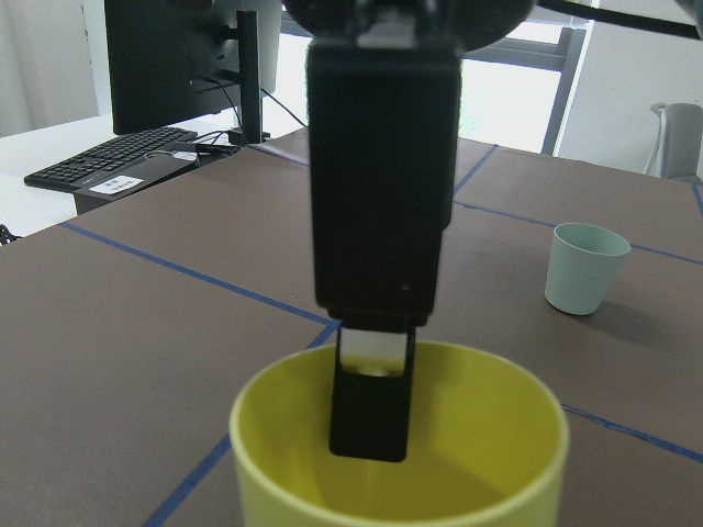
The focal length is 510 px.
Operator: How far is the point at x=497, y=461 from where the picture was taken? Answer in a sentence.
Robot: The camera sees the point at x=497, y=461 at a depth of 0.147 m.
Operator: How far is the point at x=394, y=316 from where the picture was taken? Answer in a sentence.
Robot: The camera sees the point at x=394, y=316 at a depth of 0.123 m.
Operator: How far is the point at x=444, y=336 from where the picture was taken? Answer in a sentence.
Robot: The camera sees the point at x=444, y=336 at a depth of 0.514 m.
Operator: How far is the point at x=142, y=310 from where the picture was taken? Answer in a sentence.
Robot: The camera sees the point at x=142, y=310 at a depth of 0.513 m.
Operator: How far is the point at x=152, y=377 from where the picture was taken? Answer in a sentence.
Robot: The camera sees the point at x=152, y=377 at a depth of 0.433 m.
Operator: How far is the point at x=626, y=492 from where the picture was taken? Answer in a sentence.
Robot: The camera sees the point at x=626, y=492 at a depth of 0.368 m.
